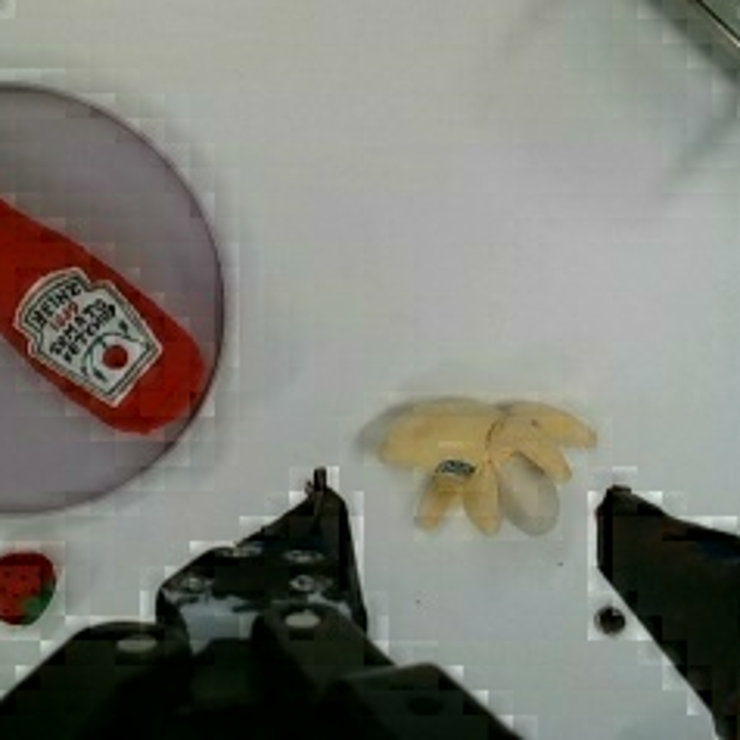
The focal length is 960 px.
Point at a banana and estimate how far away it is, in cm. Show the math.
Location: (486, 461)
Edges: (379, 459), (571, 470)
Apparent size = sqrt((571 - 379)^2 + (470 - 459)^2) = 192 px
True size: about 11.4 cm
Distance = focal length * true size / apparent size = 960 * 11.4 / 192 = 57.0 cm
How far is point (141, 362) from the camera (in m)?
0.496
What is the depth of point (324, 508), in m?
0.148
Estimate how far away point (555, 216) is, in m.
0.572
